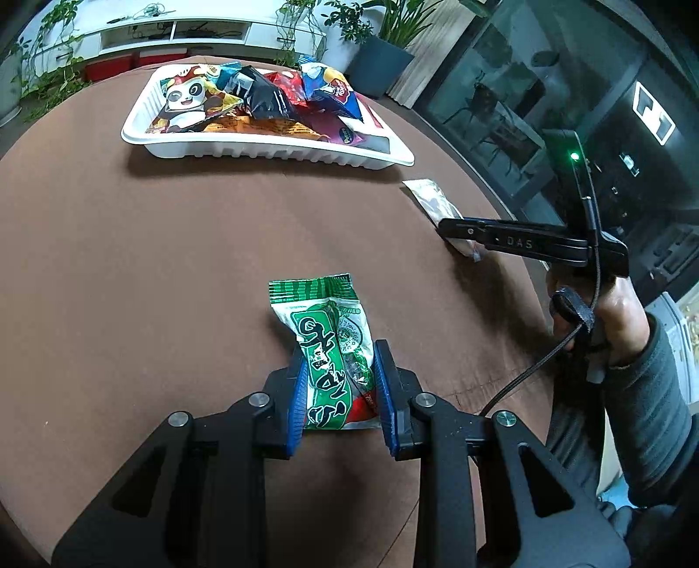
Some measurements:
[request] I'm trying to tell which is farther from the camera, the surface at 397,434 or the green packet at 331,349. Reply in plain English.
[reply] I think the green packet at 331,349.
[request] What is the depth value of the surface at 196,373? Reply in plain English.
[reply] That's 11.1 cm.
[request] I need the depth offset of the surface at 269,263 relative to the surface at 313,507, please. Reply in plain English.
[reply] by 6.4 cm
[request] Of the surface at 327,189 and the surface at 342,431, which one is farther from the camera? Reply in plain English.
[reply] The surface at 327,189 is more distant.
